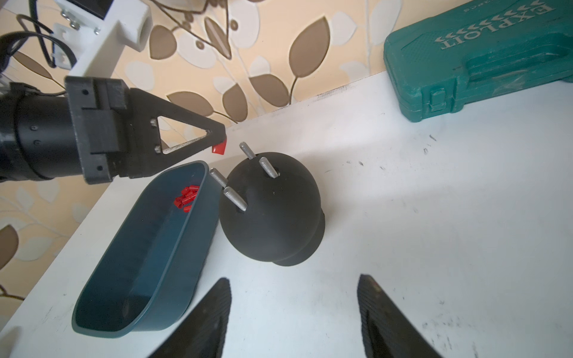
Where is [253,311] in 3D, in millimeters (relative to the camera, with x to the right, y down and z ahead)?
(-46, 153, 243)

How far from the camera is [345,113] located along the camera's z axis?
38.2cm

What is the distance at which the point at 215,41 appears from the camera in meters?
0.418

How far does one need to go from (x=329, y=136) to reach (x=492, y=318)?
11.09 inches

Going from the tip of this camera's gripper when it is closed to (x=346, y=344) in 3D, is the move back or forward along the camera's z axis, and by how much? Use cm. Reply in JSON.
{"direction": "forward", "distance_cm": 9.5}

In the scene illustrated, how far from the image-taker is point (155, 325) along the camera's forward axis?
0.246 meters

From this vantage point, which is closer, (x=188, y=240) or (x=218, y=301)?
(x=218, y=301)

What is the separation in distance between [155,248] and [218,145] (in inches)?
11.08

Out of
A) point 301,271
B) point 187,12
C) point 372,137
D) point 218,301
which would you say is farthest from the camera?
point 187,12

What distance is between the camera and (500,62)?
0.247 metres

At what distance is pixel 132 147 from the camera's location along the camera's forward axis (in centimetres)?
17.7

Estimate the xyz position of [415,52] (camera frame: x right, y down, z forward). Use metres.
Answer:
(0.192, -0.178, 0.310)

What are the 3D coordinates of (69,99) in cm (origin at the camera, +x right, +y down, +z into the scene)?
(-15.1, -4.8, 13.6)

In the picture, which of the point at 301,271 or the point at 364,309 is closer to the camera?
the point at 364,309

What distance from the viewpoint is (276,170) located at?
0.208 metres

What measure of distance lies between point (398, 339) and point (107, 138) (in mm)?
204

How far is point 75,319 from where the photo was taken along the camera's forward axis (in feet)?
0.869

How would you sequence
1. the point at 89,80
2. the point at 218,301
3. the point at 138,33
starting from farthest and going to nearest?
1. the point at 138,33
2. the point at 89,80
3. the point at 218,301

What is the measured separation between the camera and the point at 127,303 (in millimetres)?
323

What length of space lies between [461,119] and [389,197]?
0.148m

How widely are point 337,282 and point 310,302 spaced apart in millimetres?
36

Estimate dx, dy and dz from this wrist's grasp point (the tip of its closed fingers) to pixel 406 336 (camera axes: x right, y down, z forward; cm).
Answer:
(3.6, -0.2, -3.1)

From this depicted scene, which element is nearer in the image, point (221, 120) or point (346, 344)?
point (346, 344)

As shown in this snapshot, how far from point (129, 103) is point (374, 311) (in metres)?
0.217

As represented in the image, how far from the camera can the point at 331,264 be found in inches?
9.35

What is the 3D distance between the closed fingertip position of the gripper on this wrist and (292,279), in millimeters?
165

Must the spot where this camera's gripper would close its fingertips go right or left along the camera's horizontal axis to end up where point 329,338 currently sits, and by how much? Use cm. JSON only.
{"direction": "right", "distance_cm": 3.7}
